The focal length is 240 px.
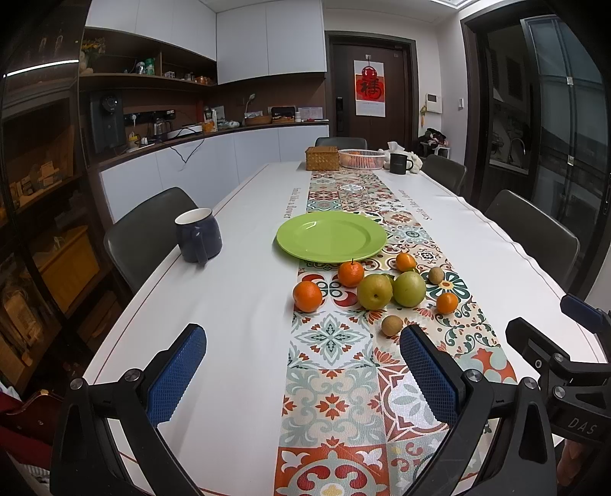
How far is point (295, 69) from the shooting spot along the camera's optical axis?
62.65 inches

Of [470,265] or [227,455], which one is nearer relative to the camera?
[227,455]

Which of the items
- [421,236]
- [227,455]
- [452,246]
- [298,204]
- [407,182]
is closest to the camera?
[227,455]

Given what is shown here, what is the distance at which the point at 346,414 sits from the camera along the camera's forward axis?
0.636 ft

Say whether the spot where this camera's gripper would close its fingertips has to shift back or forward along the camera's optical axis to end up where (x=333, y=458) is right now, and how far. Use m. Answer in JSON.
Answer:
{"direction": "forward", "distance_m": 0.024}

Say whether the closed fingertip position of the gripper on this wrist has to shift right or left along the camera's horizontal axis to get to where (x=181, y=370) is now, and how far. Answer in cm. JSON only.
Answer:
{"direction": "left", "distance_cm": 5.0}

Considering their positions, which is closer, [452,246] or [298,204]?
[452,246]

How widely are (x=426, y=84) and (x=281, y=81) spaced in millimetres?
1556

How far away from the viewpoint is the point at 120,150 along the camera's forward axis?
1.02 m

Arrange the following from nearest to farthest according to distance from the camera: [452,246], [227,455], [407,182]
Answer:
[227,455]
[452,246]
[407,182]

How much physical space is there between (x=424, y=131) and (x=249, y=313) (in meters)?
2.65

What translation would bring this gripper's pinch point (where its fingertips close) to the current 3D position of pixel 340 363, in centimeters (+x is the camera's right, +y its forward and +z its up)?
(4.3, 11.7, -8.4)

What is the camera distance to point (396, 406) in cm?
19.3

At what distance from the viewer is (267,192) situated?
805 mm

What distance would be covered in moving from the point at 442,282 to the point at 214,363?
1.213ft

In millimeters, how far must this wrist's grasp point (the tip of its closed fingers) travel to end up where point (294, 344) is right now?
160

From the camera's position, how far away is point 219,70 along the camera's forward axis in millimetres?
1594

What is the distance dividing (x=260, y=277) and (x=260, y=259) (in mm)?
59

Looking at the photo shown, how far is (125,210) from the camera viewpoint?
814 mm

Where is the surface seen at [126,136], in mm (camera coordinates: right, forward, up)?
(-1184, 1078, 829)

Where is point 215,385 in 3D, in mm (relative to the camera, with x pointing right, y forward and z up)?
(-98, 224, -142)

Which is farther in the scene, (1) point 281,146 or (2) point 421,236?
(1) point 281,146

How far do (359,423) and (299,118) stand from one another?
2466 mm

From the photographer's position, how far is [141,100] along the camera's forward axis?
112.0 cm

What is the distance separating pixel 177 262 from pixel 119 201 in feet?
2.22

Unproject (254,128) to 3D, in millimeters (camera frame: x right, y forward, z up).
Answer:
(-458, 1943, 1240)

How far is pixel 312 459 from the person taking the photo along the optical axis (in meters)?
0.15
